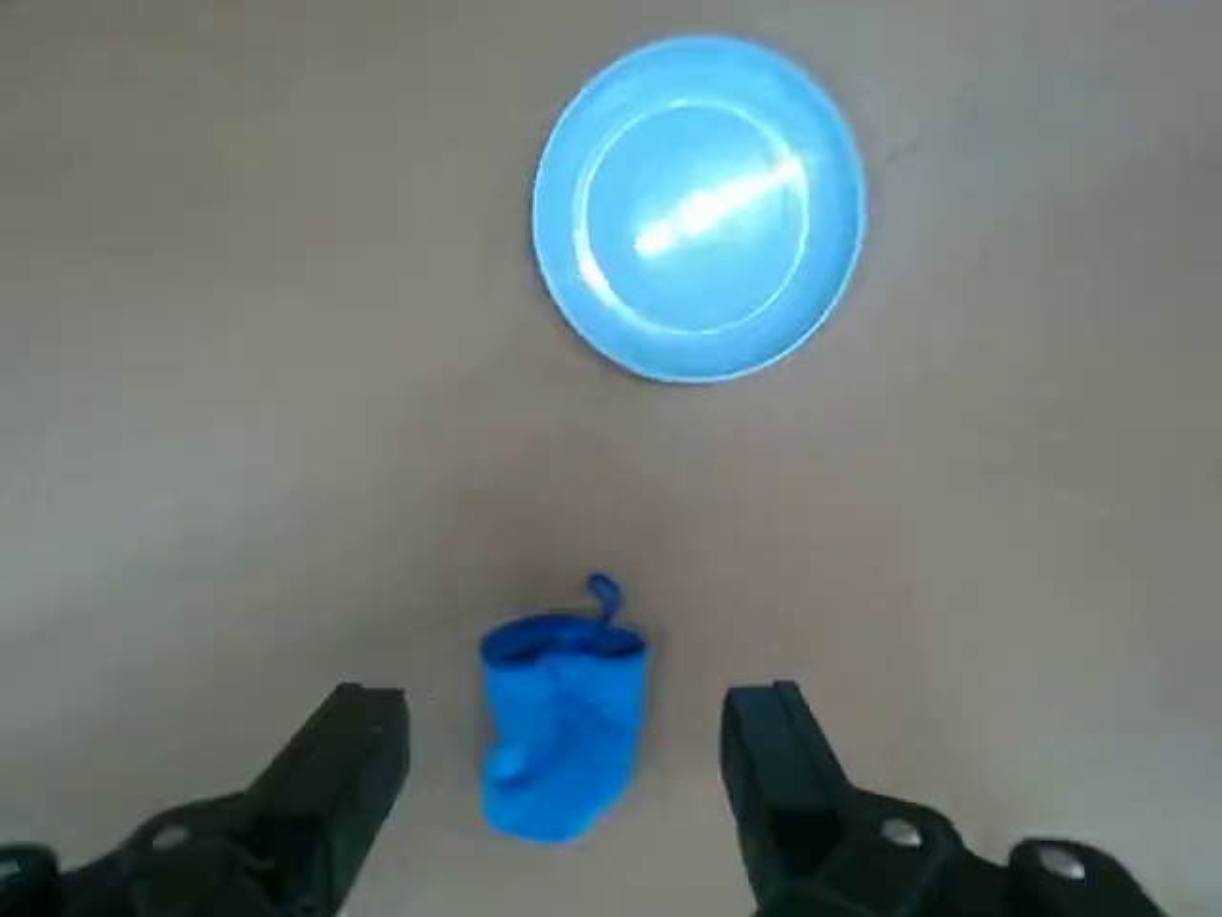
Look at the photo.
Prompt: Is the cloth more than 2 in in width? True or false?
Response: True.

Prompt: Give me the range from the camera to the plate.
Response: ~17.8 in.

Prompt: How far does the cloth extend at its longest?
Response: ~6.6 in.

Prompt: Please report the distance between the lens and the cloth.
Response: ~19.5 in.

